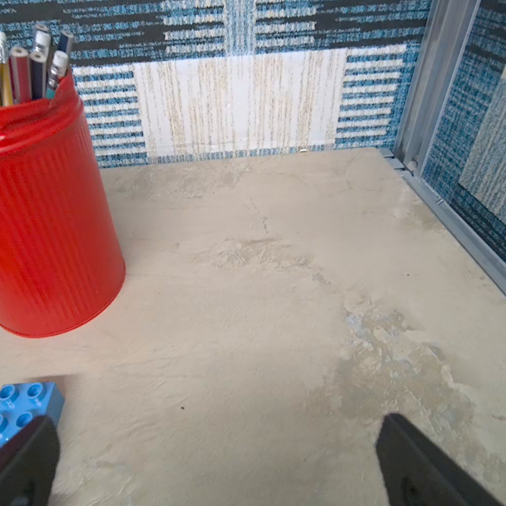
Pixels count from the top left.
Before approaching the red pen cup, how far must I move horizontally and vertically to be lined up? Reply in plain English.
Aligning the claw with the red pen cup in the tool frame takes 116mm left and 11mm up.
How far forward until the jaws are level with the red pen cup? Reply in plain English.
The forward distance from the fingertips along the gripper's pointing direction to the red pen cup is 122mm.
